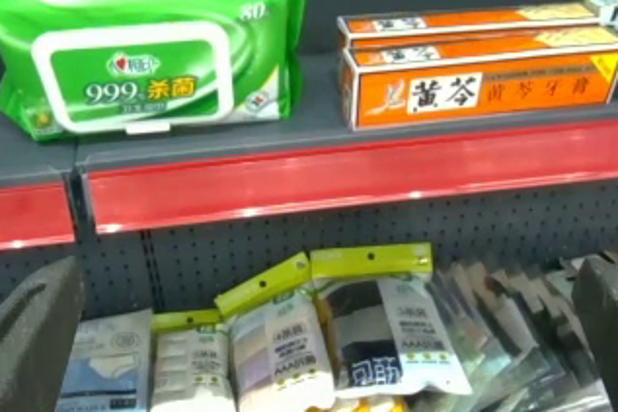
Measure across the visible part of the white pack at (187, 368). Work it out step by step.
Real span ≈ 8.6 cm
Edge pixels: (155, 369), (227, 367)
Apparent span = √((227 - 155)² + (369 - 367)²) = 72 px
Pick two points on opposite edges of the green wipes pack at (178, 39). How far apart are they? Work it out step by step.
Real span ≈ 18.2 cm
Edge pixels: (1, 56), (299, 29)
Apparent span = √((299 - 1)² + (56 - 29)²) = 299 px
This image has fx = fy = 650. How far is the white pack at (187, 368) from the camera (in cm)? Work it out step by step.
Distance from the camera = focal length × real span / apparent span = 650 × 8.6 / 72 = 77.6 cm
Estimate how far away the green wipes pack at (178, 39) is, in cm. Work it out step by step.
Distance from the camera = focal length × real span / apparent span = 650 × 18.2 / 299 = 39.6 cm
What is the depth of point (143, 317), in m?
0.83
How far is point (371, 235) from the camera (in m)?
0.84
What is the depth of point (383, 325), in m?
0.73
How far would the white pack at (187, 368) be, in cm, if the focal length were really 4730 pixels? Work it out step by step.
Distance from the camera = focal length × real span / apparent span = 4730 × 8.6 / 72 = 565.0 cm
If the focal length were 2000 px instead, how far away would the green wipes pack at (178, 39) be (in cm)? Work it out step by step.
Distance from the camera = focal length × real span / apparent span = 2000 × 18.2 / 299 = 121.7 cm
